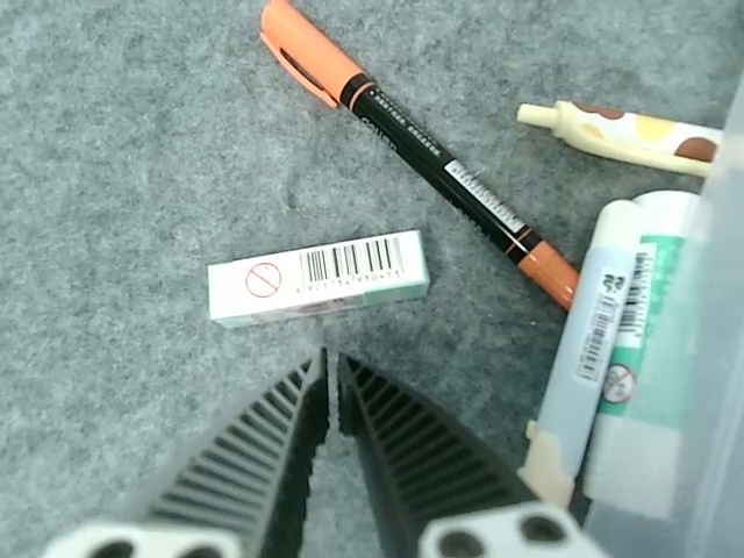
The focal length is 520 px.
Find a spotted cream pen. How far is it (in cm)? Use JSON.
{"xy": [622, 130], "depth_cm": 15.1}
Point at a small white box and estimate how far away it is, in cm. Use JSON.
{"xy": [317, 277], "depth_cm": 14.1}
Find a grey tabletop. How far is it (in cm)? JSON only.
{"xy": [105, 140], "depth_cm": 17.2}
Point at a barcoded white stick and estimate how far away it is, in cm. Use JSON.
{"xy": [591, 336], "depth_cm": 13.1}
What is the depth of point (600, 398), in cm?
13.2
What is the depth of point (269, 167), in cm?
16.7
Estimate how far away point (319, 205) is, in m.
0.16
